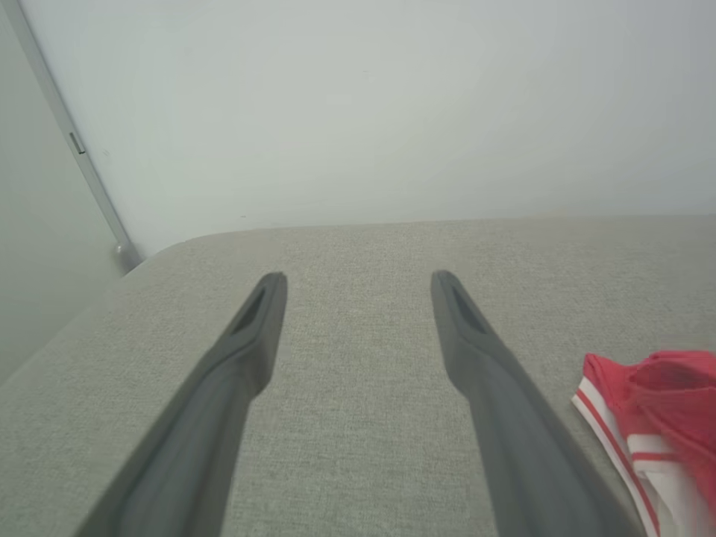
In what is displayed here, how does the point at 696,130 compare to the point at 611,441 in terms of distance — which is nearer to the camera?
the point at 611,441

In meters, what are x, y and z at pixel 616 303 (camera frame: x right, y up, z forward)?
(0.205, -0.028, 0.278)

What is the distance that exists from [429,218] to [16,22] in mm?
782

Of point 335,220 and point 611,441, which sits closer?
point 611,441

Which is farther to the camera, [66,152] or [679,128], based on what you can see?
[66,152]

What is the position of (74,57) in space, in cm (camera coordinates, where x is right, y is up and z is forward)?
(-49.8, 37.2, 62.4)

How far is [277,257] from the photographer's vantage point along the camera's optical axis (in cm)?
42.5

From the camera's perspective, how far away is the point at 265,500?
0.20 metres

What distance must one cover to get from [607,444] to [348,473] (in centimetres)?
14.0

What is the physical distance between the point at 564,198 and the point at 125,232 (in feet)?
3.00

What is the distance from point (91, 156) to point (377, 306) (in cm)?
74.5

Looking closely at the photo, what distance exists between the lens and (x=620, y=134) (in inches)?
21.35

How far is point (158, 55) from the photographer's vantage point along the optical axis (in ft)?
1.97

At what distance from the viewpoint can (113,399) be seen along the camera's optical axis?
10.82 inches

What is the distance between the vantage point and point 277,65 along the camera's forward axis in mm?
579

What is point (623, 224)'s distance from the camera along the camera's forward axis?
0.39m

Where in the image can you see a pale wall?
[418,111]

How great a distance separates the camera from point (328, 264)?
39.4 centimetres
